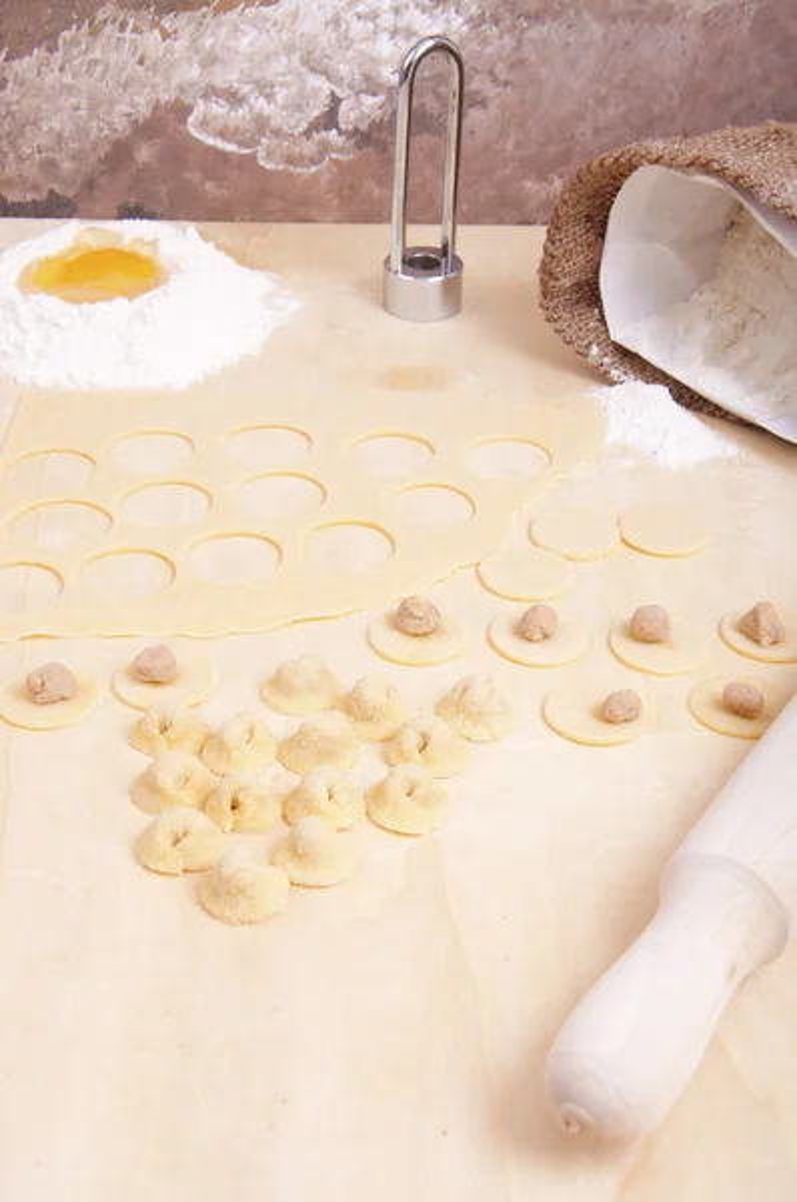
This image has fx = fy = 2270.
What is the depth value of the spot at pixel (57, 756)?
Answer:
It's about 1.01 metres away.
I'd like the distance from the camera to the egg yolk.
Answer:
About 1.37 metres.
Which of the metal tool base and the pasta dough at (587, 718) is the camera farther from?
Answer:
The metal tool base sits farther back.
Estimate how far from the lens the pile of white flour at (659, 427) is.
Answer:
Its depth is about 1.24 metres.
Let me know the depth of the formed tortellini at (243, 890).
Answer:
0.93 metres, roughly.
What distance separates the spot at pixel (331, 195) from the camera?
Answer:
Estimated at 1.50 metres.
